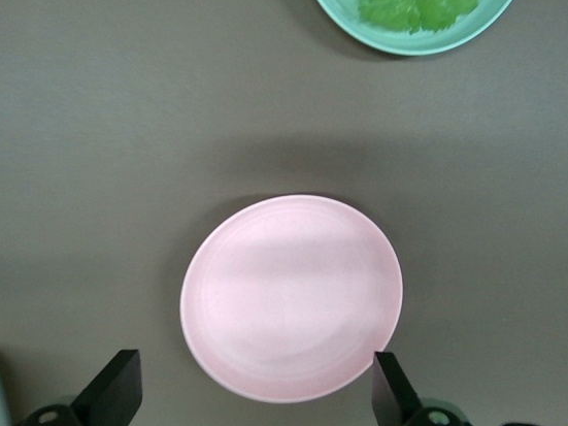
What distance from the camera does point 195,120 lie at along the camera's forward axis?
330 millimetres

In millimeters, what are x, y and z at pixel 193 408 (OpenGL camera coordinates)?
(-89, -193, -386)

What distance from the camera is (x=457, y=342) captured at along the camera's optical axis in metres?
0.412

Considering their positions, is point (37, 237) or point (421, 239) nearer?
point (37, 237)

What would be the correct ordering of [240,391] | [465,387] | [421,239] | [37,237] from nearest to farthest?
[37,237], [240,391], [421,239], [465,387]

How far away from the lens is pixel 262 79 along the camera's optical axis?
330 millimetres

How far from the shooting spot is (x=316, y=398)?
40.4 cm

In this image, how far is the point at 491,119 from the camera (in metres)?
0.365

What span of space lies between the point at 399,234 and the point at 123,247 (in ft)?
0.822

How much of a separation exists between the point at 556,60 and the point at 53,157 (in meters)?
0.443

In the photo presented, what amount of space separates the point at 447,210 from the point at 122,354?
0.324 m

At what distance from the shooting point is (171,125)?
0.328m

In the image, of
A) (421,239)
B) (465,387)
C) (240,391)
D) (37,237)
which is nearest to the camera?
(37,237)

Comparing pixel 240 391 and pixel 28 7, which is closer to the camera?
pixel 28 7

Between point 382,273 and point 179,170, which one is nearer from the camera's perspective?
point 179,170

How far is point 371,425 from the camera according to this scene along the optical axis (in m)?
0.420

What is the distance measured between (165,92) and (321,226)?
0.560 feet

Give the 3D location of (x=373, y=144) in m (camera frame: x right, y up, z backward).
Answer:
(0.079, 0.060, -0.355)

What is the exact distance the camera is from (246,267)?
0.357 metres

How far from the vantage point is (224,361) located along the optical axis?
0.364 m

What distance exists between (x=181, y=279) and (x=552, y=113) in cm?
37.3

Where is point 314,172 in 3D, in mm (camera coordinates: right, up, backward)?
(27, 35, -354)

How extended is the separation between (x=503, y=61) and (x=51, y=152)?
0.392 m
